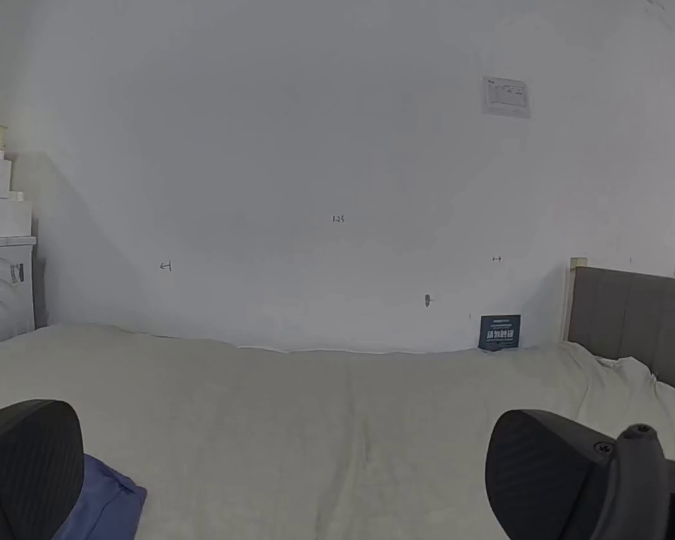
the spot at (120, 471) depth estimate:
0.46 m.
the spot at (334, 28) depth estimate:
1.21 m.
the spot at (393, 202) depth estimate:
1.28 m.
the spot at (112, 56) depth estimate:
1.18 m.
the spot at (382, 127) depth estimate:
1.25 m.
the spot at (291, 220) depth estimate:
1.27 m.
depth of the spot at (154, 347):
1.05 m.
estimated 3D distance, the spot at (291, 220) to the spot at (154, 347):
0.64 m.
